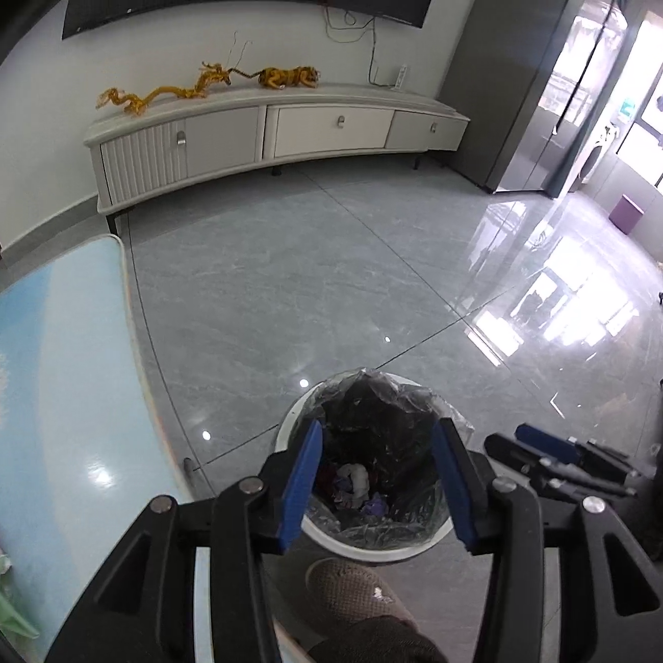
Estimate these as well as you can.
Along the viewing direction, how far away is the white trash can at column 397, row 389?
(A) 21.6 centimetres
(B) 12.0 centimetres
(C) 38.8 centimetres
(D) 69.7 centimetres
C
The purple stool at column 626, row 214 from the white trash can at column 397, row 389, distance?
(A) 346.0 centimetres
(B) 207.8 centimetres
A
